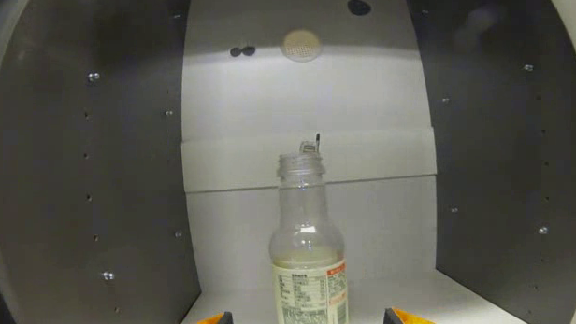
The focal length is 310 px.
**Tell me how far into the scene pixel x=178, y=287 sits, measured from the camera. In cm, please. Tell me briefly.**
Maybe 13.6 centimetres.

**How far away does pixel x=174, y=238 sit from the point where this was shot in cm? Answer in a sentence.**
Pixel x=174, y=238 sits about 14.5 centimetres away.

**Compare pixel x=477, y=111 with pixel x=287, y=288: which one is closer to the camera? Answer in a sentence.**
Pixel x=287, y=288 is closer.

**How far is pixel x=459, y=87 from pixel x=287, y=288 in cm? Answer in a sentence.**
They're about 14.5 centimetres apart.

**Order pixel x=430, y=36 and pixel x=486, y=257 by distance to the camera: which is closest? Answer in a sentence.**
Pixel x=486, y=257 sits closer.

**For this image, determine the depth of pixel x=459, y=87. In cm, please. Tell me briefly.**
Maybe 14.2 centimetres.

